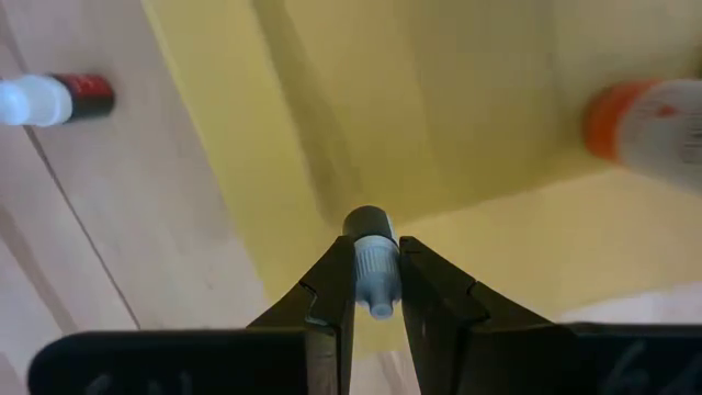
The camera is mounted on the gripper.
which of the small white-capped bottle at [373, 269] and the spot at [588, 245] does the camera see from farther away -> Seen from the camera, of the small white-capped bottle at [373, 269] and the spot at [588, 245] the further one is the spot at [588, 245].
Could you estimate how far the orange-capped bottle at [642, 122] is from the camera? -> The estimated depth of the orange-capped bottle at [642, 122] from the camera is 0.115 metres.
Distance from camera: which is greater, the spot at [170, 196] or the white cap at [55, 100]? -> Of the pair the spot at [170, 196] and the white cap at [55, 100], the one farther out is the spot at [170, 196].
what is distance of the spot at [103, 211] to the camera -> The spot at [103, 211] sits 0.174 metres from the camera.
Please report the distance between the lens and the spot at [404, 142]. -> The depth of the spot at [404, 142] is 0.157 metres.
